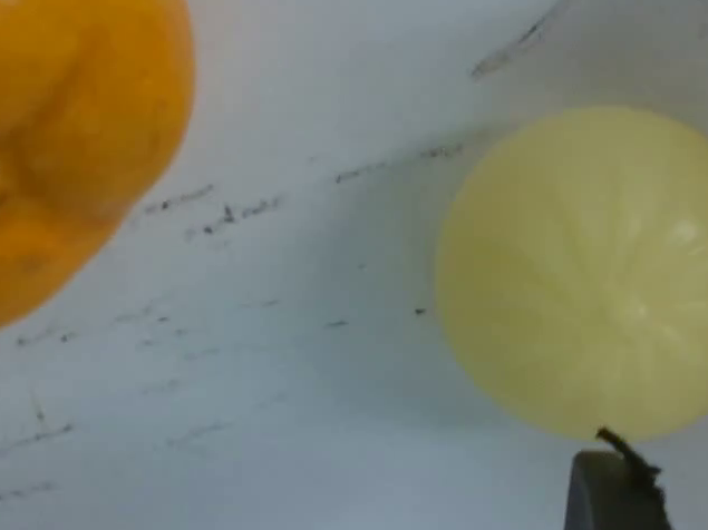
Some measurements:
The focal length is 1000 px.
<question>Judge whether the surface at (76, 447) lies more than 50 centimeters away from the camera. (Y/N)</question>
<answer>N</answer>
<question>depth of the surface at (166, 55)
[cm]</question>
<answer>14 centimeters</answer>
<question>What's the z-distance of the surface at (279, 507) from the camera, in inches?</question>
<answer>8 inches</answer>
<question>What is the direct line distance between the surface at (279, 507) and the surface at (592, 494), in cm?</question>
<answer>11 centimeters</answer>
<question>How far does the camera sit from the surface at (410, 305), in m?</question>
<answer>0.19 meters</answer>
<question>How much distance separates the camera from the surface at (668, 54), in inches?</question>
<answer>7 inches</answer>
